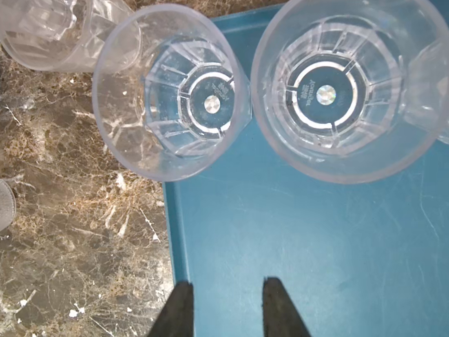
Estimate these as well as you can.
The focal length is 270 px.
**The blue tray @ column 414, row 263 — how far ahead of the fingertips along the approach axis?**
3.2 inches

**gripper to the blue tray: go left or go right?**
Right

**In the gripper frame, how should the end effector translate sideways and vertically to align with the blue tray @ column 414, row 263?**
Right by 5.4 inches, down by 3.2 inches

